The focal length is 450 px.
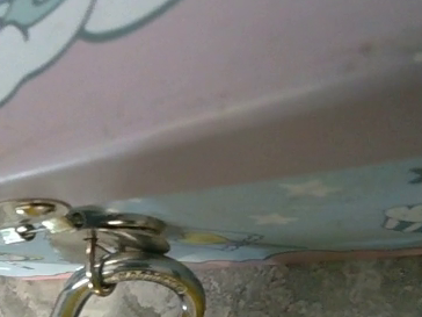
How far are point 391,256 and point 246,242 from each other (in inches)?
1.25

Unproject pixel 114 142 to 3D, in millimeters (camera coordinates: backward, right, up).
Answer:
(-40, -9, 1)

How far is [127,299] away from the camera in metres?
0.121

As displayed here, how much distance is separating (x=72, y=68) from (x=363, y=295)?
2.92 inches

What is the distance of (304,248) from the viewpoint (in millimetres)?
85

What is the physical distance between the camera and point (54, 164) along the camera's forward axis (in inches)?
1.68

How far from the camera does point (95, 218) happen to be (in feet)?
0.196

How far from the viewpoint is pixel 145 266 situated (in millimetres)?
73

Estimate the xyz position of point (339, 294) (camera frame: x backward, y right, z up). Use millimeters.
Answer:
(-94, 26, -28)

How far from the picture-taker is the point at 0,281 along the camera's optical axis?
15.1 centimetres

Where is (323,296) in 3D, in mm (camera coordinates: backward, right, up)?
(-96, 23, -29)

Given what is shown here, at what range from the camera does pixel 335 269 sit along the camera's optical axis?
0.097 m

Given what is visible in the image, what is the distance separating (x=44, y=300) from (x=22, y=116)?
109 mm

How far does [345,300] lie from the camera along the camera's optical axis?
9.3 centimetres

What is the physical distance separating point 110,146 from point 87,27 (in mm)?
14

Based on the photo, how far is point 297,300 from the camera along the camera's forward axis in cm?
9.8
